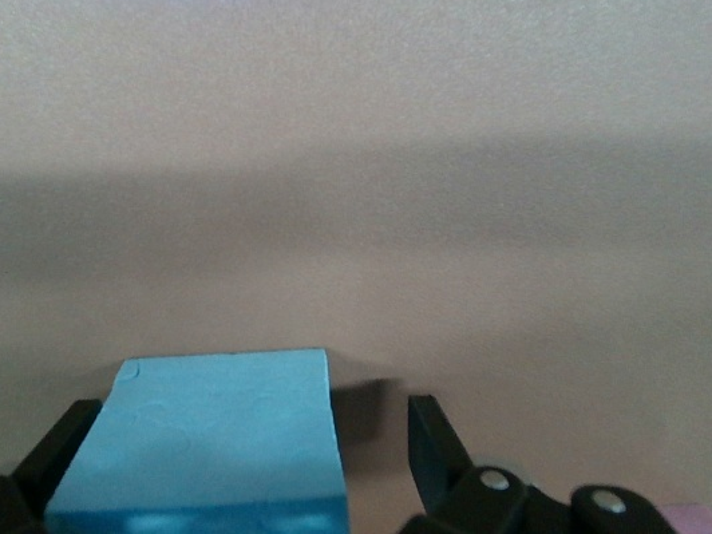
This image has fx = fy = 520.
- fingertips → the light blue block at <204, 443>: 0.048 m
